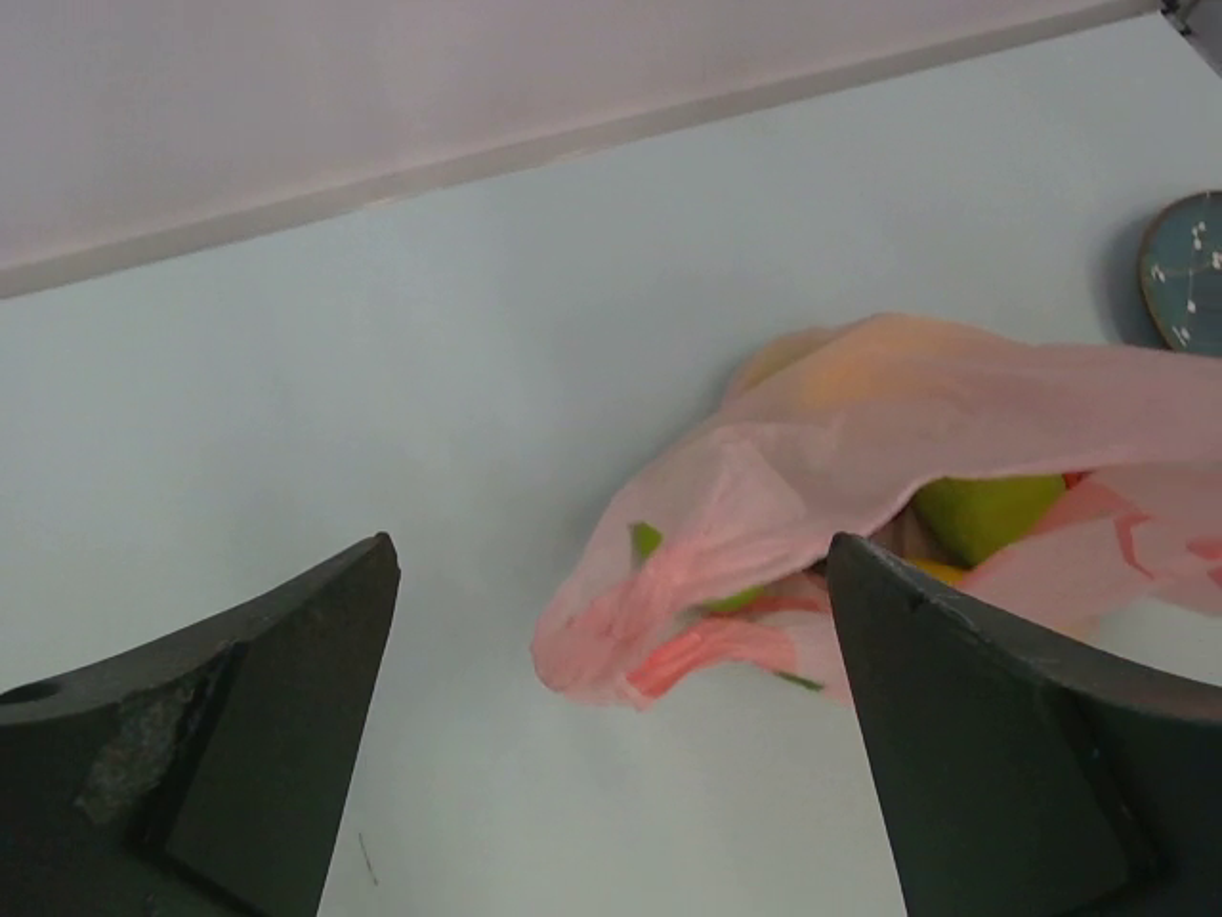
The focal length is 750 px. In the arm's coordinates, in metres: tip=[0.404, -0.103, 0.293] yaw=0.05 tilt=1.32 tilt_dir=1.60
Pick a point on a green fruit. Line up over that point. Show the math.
Green fruit: pixel (984, 512)
Going straight down, the gripper lands at: (575, 714)
Error right in the image ≈ 0.217 m
Error up in the image ≈ 0.098 m
Image right, in the arm's axes = (cos(yaw), sin(yaw)) = (cos(0.05), sin(0.05)) = (0.999, 0.050)
Image up, in the arm's axes = (-sin(yaw), cos(yaw)) = (-0.050, 0.999)
Move = error right × image right + error up × image up = 0.217 × (0.999, 0.050) + 0.098 × (-0.050, 0.999) = (0.212, 0.109) m
New position = tip + move = (0.404, -0.103) + (0.212, 0.109) = (0.616, 0.006) m
Distance to move = √(0.212² + 0.109²) = 0.238 m
Lined up before the move (within 0.02 m)? 0.238 ≥ 0.02, so no
